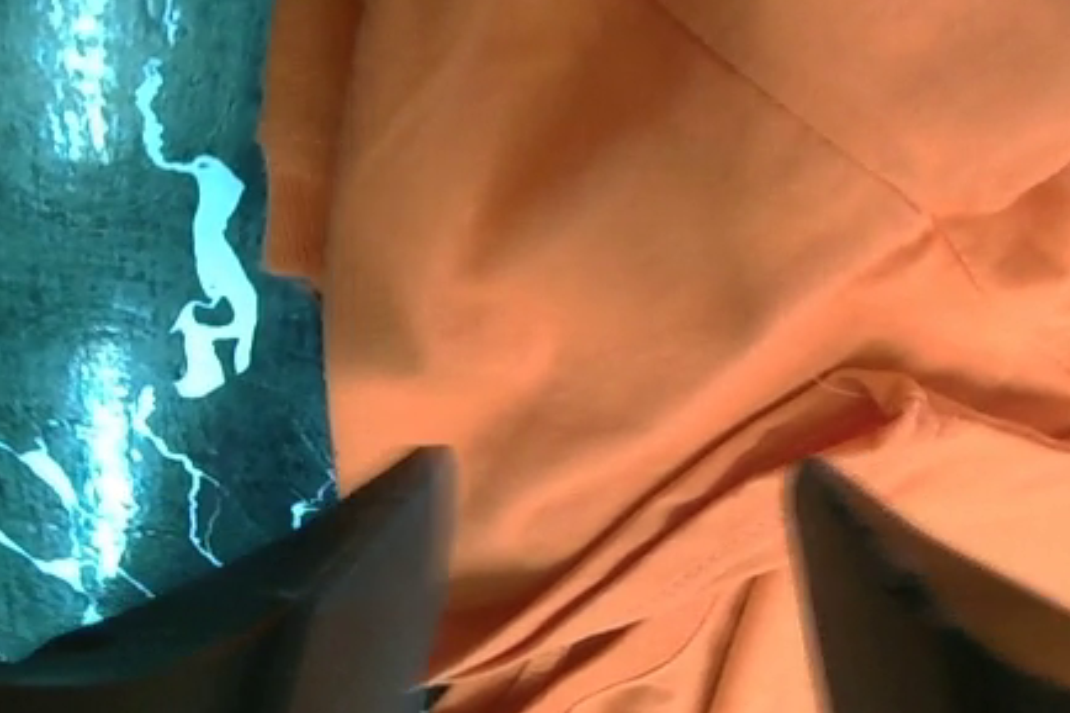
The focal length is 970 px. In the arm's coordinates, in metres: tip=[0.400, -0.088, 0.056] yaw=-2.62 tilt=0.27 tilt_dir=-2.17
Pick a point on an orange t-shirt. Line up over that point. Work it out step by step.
Orange t-shirt: at (701, 161)
Going straight down, the gripper lands at: (581, 352)
Offset right in the image ~ 0.019 m
Offset up in the image ~ 0.037 m
Image right, in the arm's axes = (cos(yaw), sin(yaw)) = (cos(-2.62), sin(-2.62)) = (-0.867, -0.498)
Image up, in the arm's axes = (-sin(yaw), cos(yaw)) = (0.498, -0.867)
Move = offset right * image right + offset up * image up = 0.019 * (-0.867, -0.498) + 0.037 * (0.498, -0.867) = (0.002, -0.042) m
Goal = tip + move = (0.400, -0.088) + (0.002, -0.042) = (0.402, -0.130) m
Length of the move = sqrt(0.002**2 + (-0.042)**2) = 0.042 m
Lined up before moving (within 0.02 m)? 0.042 >= 0.02, so no
